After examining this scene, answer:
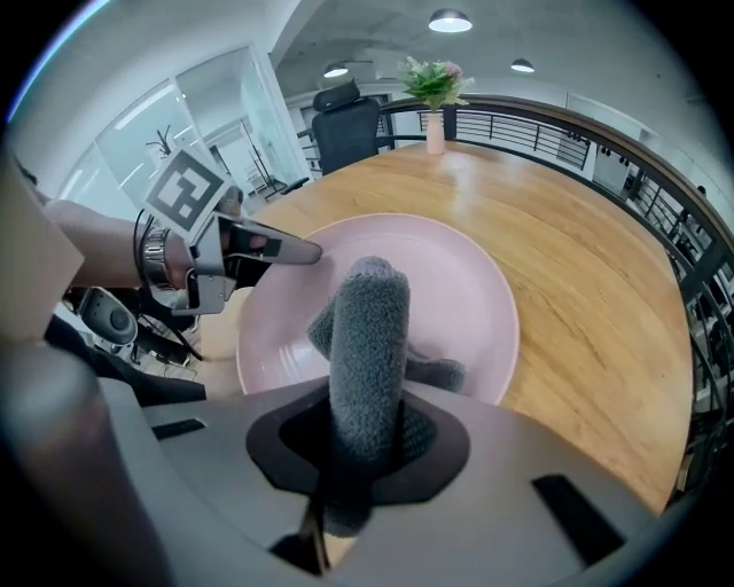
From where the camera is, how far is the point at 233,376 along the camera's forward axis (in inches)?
6.36

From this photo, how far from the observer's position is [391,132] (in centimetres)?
413.0

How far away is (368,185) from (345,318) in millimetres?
398

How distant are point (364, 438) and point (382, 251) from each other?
0.190 m

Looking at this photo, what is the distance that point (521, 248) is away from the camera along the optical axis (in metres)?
0.181

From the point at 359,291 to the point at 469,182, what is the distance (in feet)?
1.309

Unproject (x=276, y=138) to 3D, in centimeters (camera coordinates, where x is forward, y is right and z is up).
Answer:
(183.3, -130.0, 217.1)

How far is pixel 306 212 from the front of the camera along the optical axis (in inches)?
13.76

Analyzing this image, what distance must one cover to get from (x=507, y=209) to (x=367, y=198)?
10.31 inches

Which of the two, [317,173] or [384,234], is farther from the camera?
[317,173]

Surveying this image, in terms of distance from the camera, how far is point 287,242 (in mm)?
171

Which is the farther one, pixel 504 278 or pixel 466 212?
pixel 466 212

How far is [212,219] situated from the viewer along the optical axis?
0.345 feet

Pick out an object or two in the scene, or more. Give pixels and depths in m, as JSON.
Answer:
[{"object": "grey fluffy cloth", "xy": [369, 327], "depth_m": 0.065}]

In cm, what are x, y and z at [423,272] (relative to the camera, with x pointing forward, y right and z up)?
(18.6, 6.3, 1.9)

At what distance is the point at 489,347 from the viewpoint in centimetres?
11.6

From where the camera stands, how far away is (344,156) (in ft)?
3.224

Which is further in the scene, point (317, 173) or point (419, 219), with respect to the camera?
point (317, 173)
